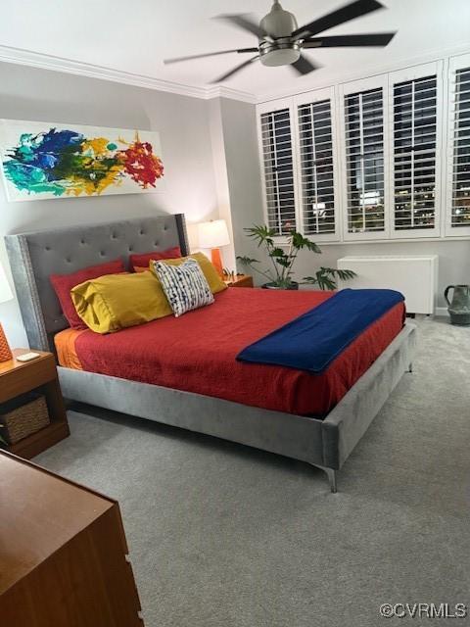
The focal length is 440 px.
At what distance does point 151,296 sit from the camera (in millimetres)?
3199

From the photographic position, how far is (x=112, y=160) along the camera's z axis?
3709 mm

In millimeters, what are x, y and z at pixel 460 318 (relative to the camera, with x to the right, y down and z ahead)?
(2230, 53, 4336)

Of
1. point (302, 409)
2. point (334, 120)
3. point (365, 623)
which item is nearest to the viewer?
point (365, 623)

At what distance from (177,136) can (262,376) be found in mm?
3127

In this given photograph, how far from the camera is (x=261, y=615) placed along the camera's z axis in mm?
1528

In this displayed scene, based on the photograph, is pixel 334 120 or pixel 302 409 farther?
pixel 334 120

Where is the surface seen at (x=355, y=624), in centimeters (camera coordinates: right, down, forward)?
(40, 104, 147)

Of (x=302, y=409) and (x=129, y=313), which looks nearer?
(x=302, y=409)

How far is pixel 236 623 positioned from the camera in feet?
4.95

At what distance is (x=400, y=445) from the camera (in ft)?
8.07

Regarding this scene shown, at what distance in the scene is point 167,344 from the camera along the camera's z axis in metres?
2.61

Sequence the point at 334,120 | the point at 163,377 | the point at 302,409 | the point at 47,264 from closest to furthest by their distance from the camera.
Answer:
the point at 302,409, the point at 163,377, the point at 47,264, the point at 334,120

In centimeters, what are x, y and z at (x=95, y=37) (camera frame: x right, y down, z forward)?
(-95, -187, 297)

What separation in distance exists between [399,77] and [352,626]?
4.61m

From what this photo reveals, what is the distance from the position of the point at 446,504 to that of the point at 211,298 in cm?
216

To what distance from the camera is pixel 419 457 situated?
7.66 feet

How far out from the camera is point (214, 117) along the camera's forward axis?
477cm

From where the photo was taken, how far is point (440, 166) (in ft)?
14.2

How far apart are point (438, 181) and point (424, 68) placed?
1.07 m

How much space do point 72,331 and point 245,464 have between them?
5.26 ft

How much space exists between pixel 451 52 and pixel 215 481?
428 centimetres

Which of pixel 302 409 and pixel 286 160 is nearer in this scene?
pixel 302 409
